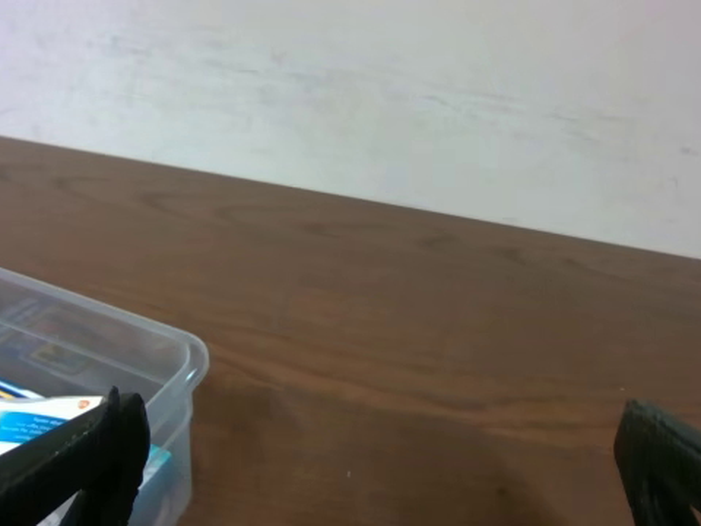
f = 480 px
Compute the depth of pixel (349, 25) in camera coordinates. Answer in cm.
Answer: About 53 cm
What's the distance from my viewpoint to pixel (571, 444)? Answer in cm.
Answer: About 31 cm
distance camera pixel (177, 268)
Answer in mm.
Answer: About 443 mm
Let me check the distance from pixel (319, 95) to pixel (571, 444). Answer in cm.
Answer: About 46 cm
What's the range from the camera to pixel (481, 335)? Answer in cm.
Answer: About 40 cm
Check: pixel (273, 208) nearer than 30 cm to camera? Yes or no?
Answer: No
